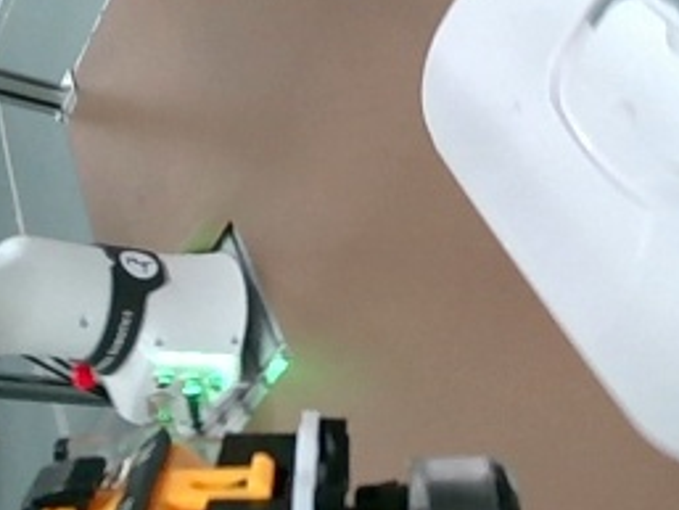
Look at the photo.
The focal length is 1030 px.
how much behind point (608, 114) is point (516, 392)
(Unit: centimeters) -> 23.1 cm
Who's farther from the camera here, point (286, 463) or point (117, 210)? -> point (117, 210)
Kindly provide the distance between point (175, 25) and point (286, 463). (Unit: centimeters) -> 122.7 cm
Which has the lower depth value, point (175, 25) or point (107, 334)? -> point (107, 334)
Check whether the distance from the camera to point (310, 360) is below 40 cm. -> no
